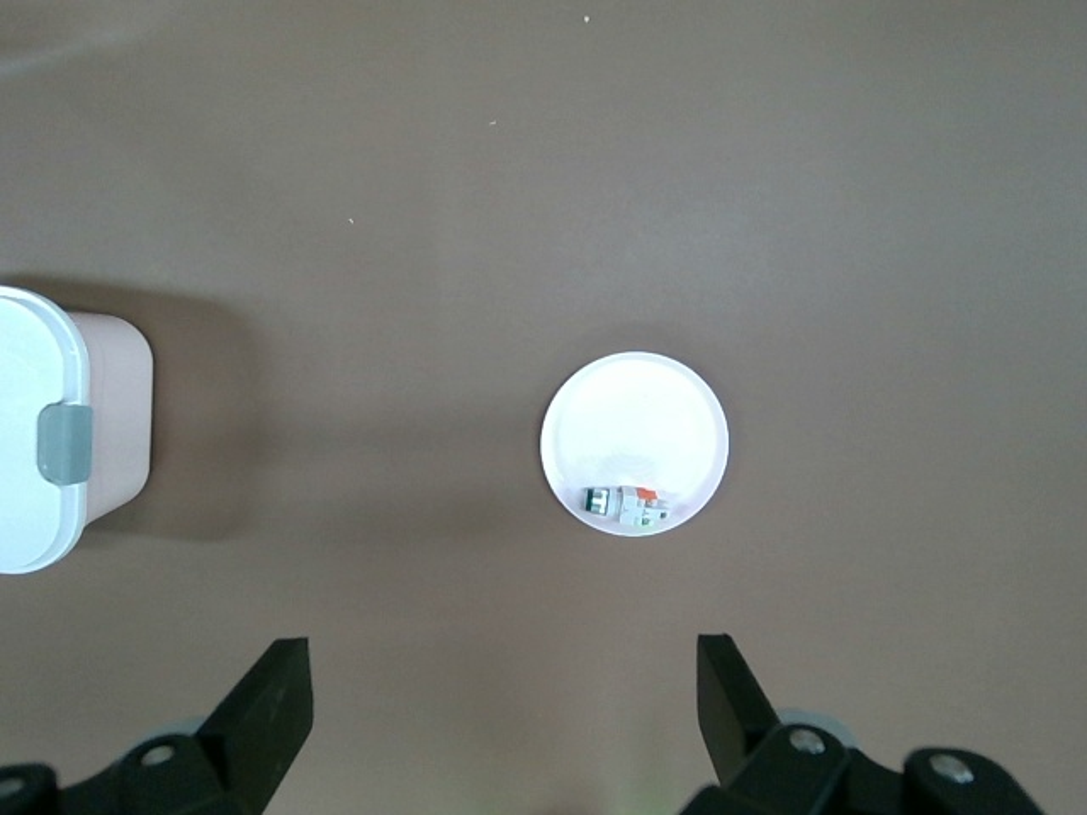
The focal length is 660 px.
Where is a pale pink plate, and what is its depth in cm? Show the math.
Position in the image: (637, 418)
Edge pixels: (540, 444), (729, 444)
Span in the image = 729 - 540 = 189 px
Physical span: about 18.7 cm
Distance = focal length * physical span / span in the image = 660 * 18.7 / 189 = 65.3 cm
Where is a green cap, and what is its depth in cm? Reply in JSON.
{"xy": [593, 501], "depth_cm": 64.8}
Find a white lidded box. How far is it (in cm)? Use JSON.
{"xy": [36, 367], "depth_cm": 51.9}
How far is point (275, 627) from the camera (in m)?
0.707
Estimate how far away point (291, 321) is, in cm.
66.4
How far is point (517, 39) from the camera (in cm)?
62.1
